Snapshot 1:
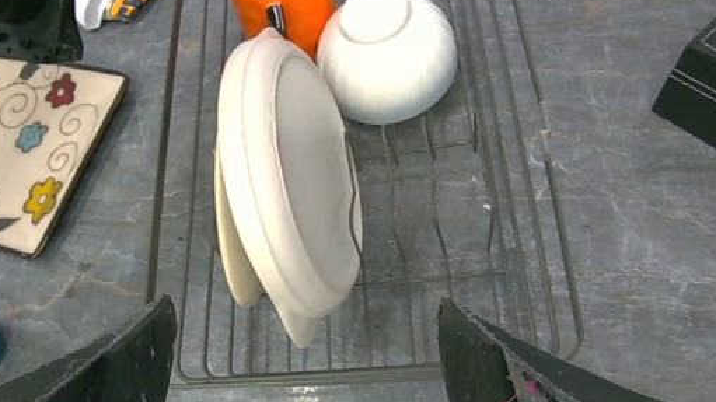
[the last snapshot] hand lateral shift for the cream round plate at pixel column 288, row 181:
1.0 centimeters to the left
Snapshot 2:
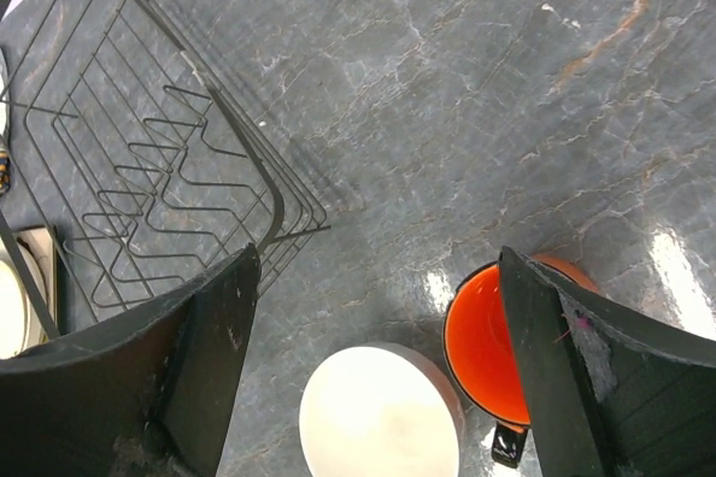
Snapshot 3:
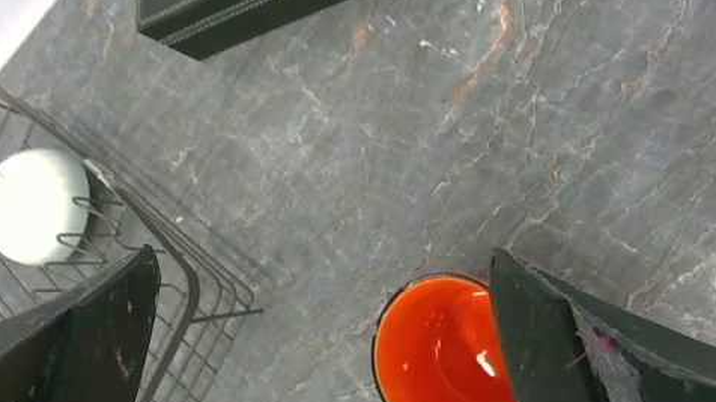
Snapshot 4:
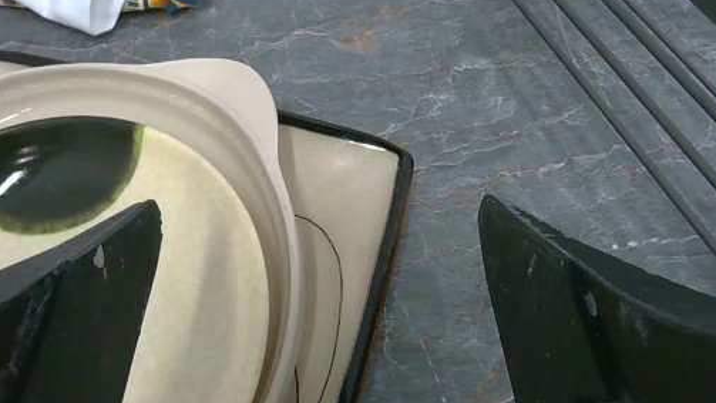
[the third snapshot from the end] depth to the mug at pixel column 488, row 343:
31.0 centimeters
